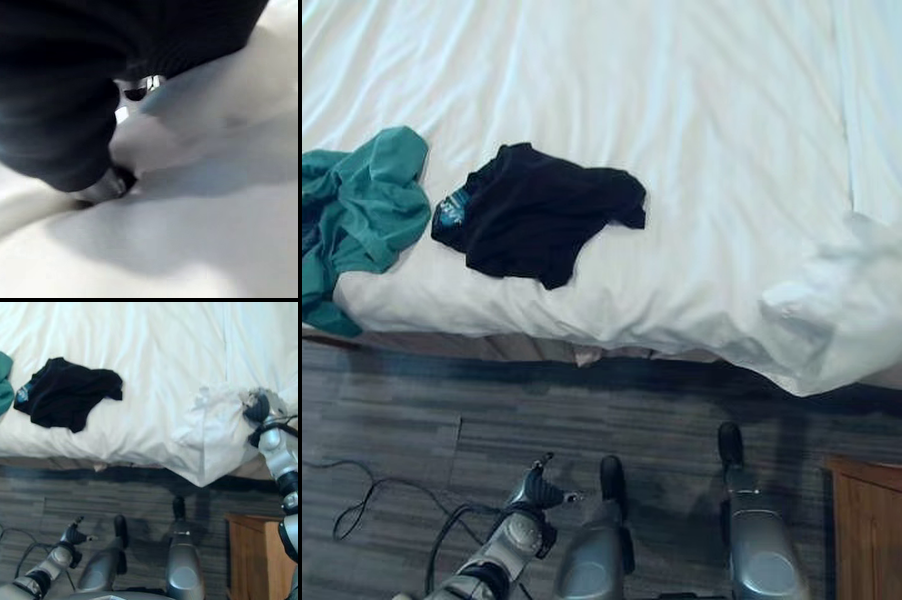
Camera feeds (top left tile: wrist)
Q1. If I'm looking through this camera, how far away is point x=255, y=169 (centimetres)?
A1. 10.7 centimetres

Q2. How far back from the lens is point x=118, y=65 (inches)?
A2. 2.8 inches

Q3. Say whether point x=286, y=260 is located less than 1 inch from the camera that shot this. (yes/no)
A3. no

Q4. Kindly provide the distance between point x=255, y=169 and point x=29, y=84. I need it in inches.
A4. 4.3 inches

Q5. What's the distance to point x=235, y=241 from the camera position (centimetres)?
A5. 8.3 centimetres

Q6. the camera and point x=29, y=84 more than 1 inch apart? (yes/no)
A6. yes

